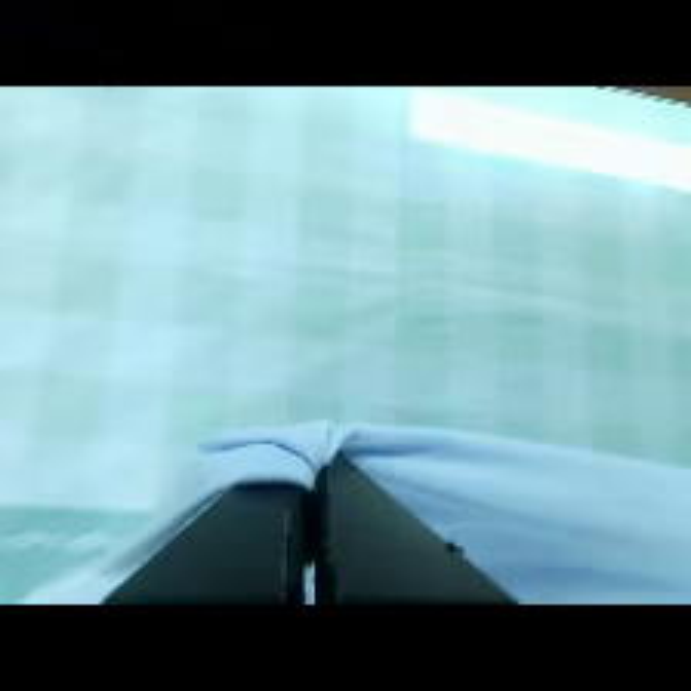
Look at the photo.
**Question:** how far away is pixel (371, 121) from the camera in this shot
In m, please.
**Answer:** Around 0.544 m.

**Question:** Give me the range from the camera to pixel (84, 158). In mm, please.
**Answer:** It's roughly 482 mm from the lens.

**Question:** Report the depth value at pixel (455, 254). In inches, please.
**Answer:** That's 21.3 in.

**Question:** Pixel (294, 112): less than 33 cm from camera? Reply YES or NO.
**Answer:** NO

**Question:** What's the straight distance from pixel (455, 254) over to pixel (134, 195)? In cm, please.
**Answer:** 22.9 cm or so.

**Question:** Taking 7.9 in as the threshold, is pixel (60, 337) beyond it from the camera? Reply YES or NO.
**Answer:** YES

